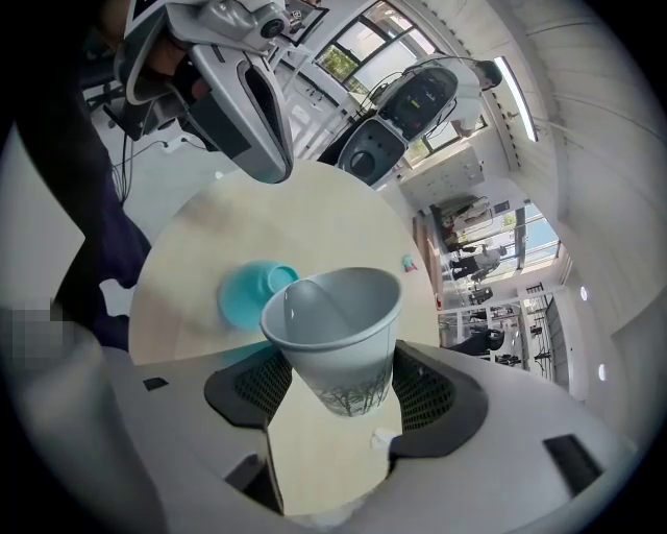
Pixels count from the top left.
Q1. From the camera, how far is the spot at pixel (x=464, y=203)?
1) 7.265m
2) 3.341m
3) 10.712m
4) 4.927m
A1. 2

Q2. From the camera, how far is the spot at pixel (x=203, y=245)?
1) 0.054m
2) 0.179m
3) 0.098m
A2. 2

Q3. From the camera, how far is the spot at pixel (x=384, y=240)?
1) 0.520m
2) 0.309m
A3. 1

